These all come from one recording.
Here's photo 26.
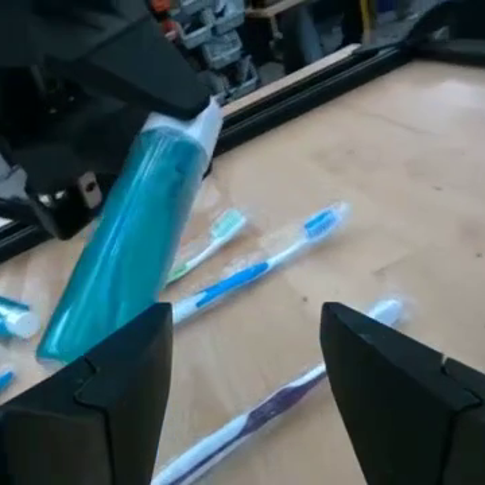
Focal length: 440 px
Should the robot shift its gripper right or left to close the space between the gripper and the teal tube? Left.
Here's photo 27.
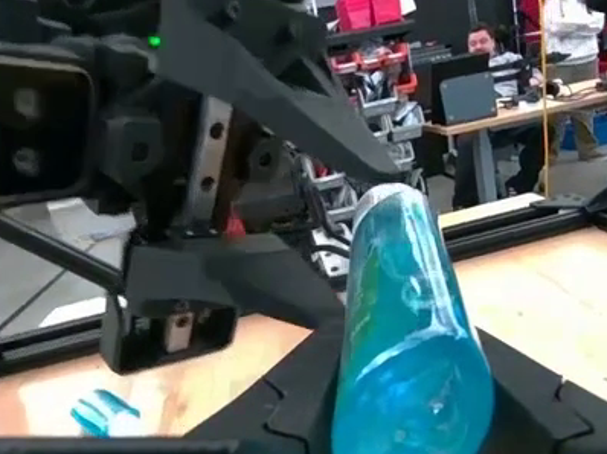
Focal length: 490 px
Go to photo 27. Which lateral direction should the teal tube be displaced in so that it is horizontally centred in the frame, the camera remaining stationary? Left.
